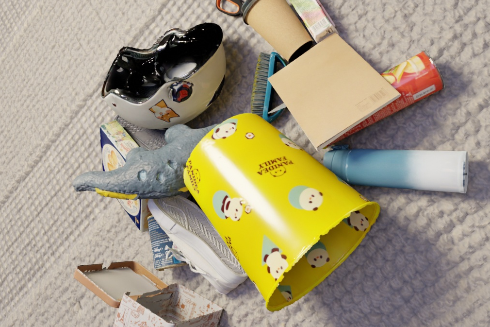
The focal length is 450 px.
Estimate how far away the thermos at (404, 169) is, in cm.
72.0
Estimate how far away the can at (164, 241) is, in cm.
92.8
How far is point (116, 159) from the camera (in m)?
0.948
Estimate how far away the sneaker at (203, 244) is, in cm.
87.2
